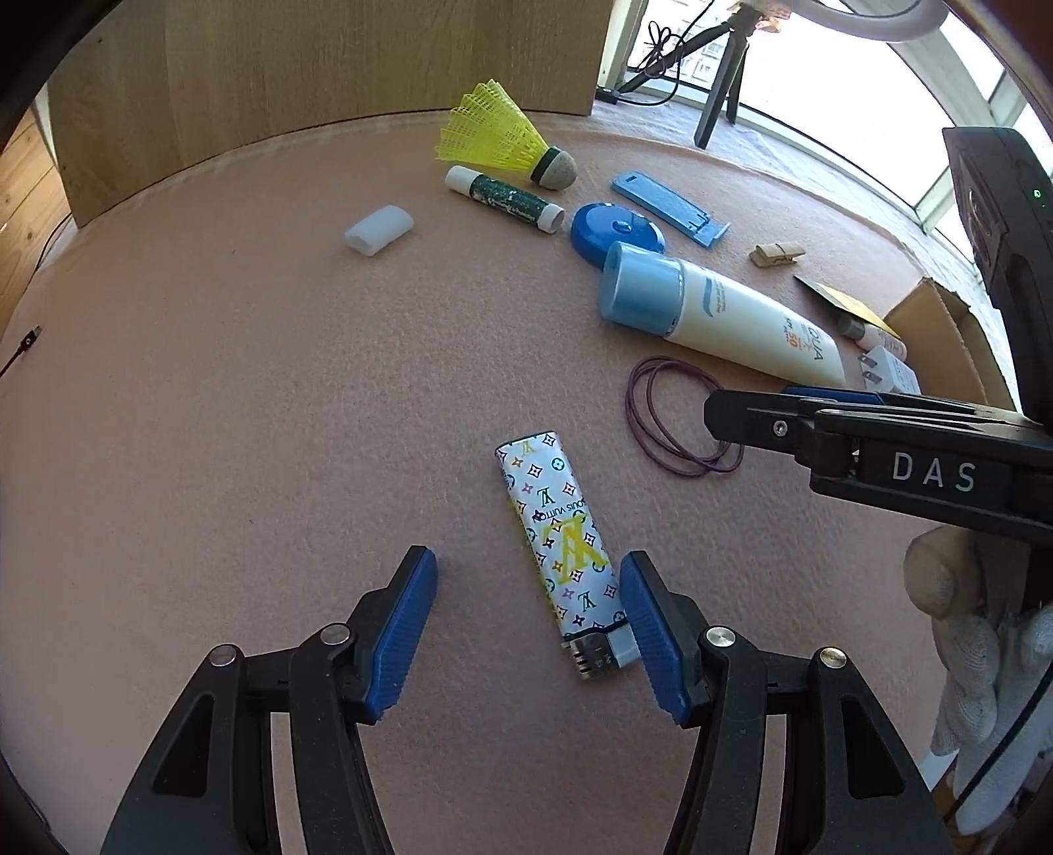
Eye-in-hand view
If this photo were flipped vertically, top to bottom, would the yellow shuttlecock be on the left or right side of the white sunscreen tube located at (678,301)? left
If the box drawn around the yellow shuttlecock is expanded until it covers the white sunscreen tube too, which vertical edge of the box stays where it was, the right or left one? left
